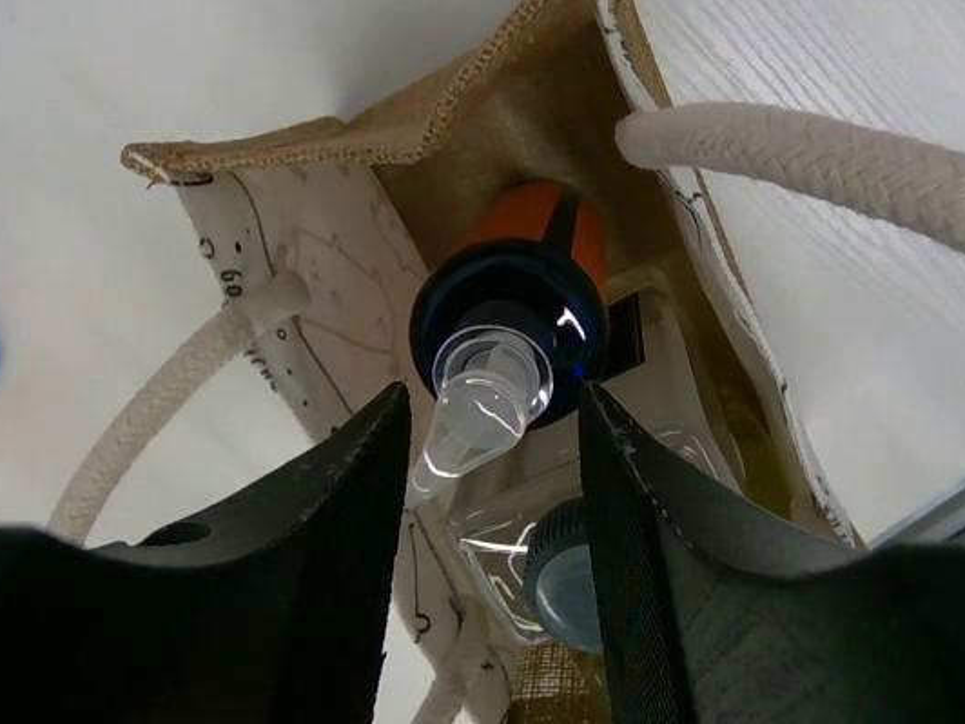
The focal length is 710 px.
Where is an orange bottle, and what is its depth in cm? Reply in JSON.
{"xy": [537, 216], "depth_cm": 22.6}
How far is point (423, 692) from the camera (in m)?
0.407
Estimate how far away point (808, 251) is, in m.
0.309
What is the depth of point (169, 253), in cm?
34.7
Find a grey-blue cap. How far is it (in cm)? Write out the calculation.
Location: (568, 579)
Endpoints: (549, 512), (566, 647)
Size in the image = sqrt((566 - 549)^2 + (647 - 512)^2) = 136 px
Physical size: about 3.1 cm
Distance from the camera = focal length * physical size / size in the image = 710 * 3.1 / 136 = 16.2 cm
